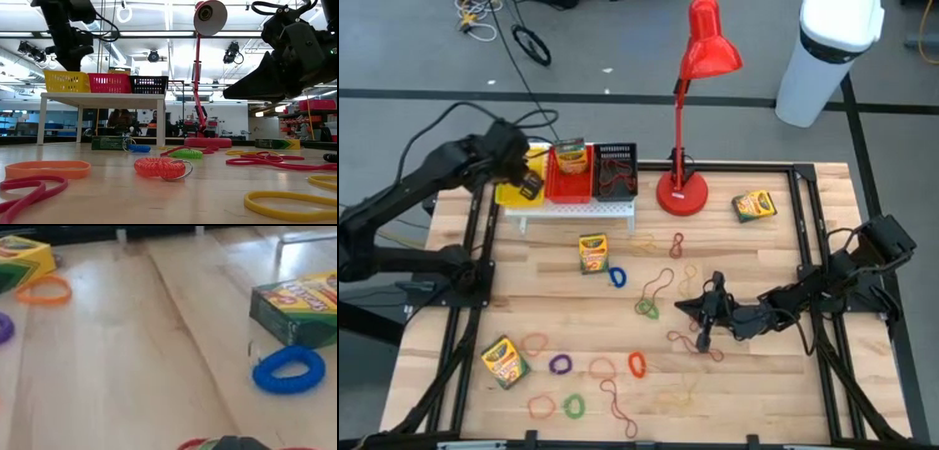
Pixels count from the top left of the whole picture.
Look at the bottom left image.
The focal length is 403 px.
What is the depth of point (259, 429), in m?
0.249
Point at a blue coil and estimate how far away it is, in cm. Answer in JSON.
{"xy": [290, 370], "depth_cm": 29.8}
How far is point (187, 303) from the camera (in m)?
0.389
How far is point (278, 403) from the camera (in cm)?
26.8
